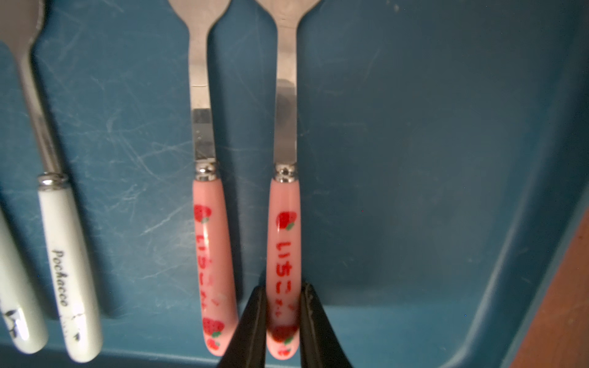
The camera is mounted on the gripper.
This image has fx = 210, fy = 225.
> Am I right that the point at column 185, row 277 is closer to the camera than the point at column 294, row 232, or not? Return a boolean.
False
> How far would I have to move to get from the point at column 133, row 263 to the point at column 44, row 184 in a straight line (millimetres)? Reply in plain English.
45 millimeters
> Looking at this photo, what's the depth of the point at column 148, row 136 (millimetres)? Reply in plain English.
81 millimeters from the camera.
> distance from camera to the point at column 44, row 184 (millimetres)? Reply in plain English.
It's 81 millimeters away.
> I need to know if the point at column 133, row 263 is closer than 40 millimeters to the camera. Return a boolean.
False
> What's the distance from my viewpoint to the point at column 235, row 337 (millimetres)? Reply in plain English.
About 68 millimeters from the camera.
